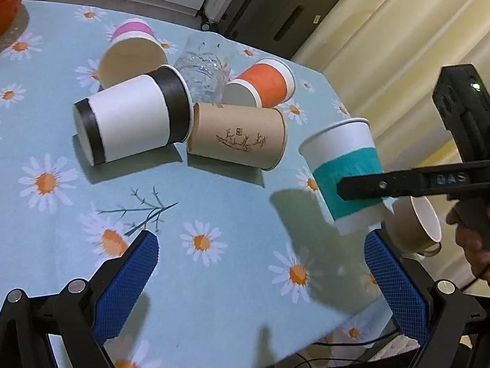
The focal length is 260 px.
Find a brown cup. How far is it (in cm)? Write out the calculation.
Position in the image: (248, 136)
Endpoints: (194, 125), (286, 142)
Size in pixels = √((286 − 194)² + (142 − 125)²) = 94 px
True size ≈ 9.1 cm
Distance = focal length × true size / size in pixels = 260 × 9.1 / 94 = 25.2 cm
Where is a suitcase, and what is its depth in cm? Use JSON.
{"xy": [283, 0], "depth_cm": 100.7}
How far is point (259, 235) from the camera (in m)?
0.25
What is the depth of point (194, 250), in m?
0.20
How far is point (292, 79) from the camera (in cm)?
35.0
